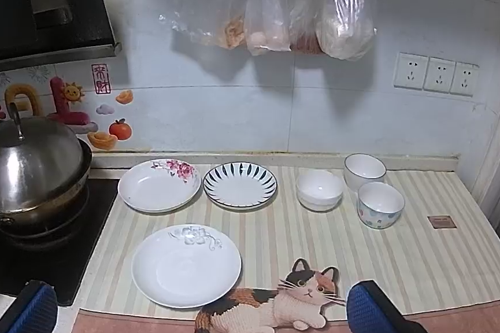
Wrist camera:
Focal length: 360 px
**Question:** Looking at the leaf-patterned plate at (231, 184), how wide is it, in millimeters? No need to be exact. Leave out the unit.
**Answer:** 180

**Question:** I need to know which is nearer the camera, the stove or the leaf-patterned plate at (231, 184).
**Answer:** stove

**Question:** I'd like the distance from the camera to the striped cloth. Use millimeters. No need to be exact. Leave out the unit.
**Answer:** 611

